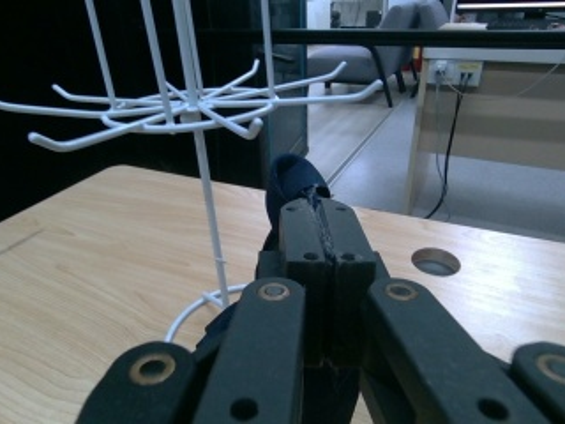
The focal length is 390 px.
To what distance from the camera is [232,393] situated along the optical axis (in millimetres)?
49

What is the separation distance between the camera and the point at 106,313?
0.364 meters

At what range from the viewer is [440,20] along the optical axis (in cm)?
295.2

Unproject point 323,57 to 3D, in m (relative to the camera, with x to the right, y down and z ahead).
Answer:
(0.320, -1.186, 2.939)

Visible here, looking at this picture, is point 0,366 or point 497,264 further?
point 497,264

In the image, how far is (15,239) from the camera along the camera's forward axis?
1.592ft

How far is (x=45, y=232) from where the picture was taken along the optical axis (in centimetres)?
49.6

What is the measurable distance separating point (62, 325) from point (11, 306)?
2.79 inches

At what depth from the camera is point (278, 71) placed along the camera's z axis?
1587 millimetres

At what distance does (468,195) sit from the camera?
1842 mm

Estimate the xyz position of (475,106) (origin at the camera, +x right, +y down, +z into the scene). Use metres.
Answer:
(0.666, -0.362, 1.312)

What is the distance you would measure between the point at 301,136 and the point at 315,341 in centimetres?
212.7

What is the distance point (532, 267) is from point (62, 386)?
447 millimetres

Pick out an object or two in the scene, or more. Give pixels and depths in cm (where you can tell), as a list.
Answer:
- white wire rack [175,105]
- dark bow tie [290,189]
- wooden tabletop [23,299]: 38.7 cm

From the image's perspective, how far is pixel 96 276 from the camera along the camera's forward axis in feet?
1.354

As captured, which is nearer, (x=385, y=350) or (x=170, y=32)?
(x=385, y=350)

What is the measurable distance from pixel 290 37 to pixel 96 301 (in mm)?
947

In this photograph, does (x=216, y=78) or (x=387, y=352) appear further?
(x=216, y=78)
